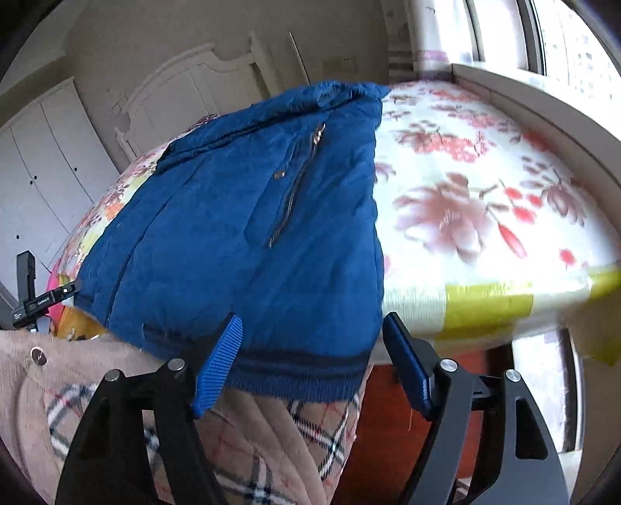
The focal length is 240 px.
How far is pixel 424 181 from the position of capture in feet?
0.609

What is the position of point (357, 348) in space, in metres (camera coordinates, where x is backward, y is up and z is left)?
(-0.109, -0.044, -0.022)

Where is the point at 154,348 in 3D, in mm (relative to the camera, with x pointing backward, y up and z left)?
(-149, -72, 126)

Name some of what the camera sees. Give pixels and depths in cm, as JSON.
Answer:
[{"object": "jacket", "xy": [248, 229], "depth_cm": 19.7}]

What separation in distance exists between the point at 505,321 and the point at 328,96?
40.8cm

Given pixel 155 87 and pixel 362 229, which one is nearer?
pixel 362 229

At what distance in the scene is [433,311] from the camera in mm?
120

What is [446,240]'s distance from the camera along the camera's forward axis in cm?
14.2

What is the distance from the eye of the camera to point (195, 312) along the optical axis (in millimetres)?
150

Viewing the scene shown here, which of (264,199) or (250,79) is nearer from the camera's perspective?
(264,199)

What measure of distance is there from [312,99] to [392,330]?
37.2 cm

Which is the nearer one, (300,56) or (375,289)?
(375,289)

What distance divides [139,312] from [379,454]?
2.093 feet

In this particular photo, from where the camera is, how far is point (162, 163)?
17.67 inches

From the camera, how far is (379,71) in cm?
96.7

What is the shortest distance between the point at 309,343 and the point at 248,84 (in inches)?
59.51

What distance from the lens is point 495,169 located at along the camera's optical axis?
0.171m

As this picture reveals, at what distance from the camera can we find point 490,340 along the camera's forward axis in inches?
4.70
